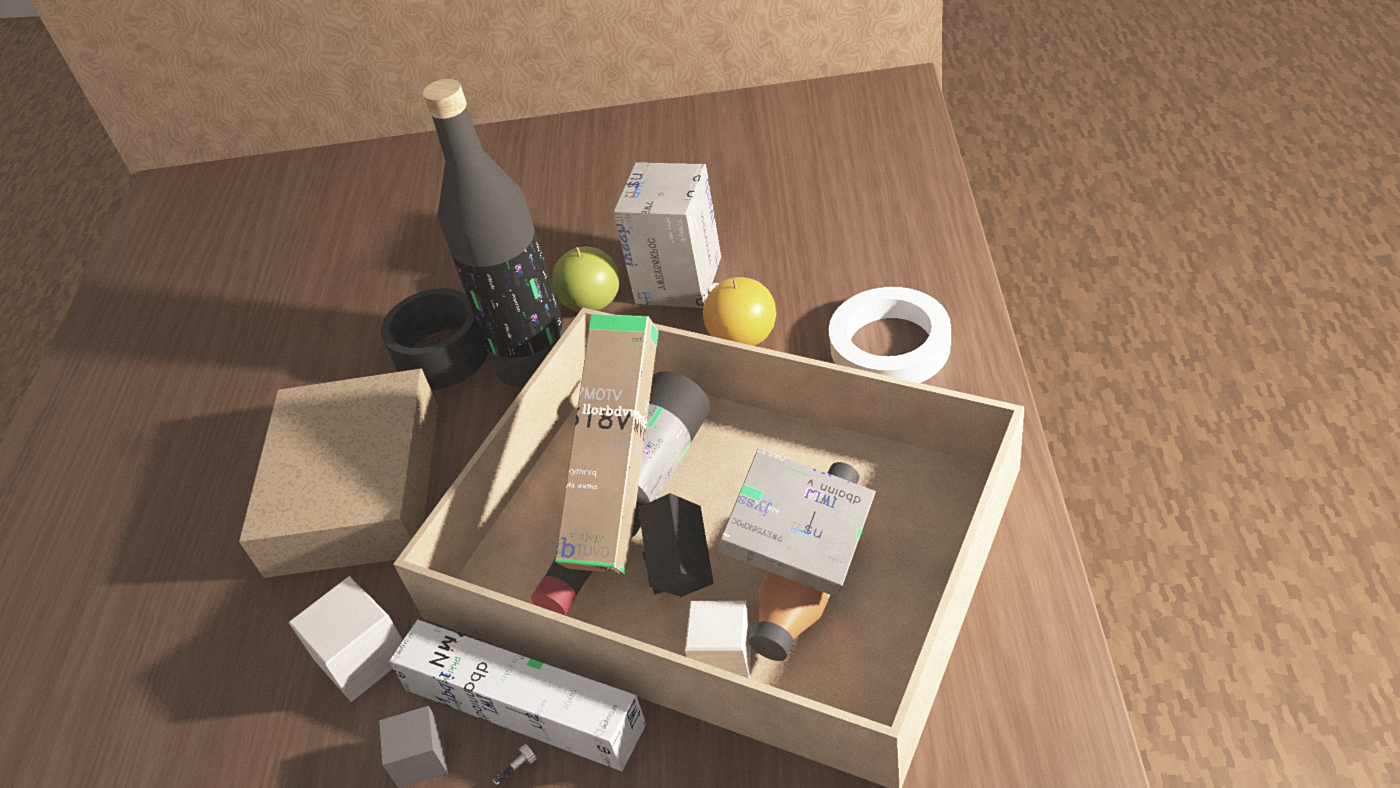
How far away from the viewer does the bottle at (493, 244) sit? 1.021 metres
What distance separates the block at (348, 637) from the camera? 0.903 metres
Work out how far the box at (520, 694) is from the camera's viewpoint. 0.863 metres
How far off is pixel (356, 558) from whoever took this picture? 1.015 metres
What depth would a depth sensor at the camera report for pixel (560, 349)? 1.065 metres
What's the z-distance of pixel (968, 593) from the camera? 0.897 metres
